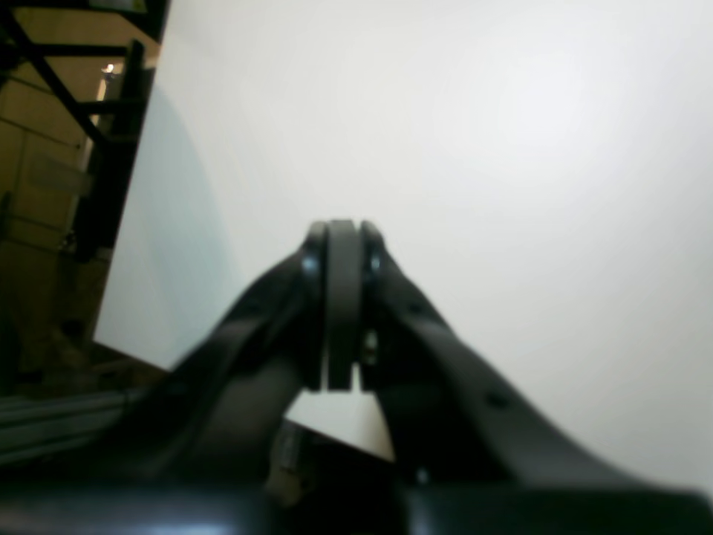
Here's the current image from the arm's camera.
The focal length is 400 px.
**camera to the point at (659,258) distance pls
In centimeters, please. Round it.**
15 cm

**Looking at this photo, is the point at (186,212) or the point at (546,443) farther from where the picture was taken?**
the point at (186,212)

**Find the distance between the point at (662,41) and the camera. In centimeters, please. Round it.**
16 cm

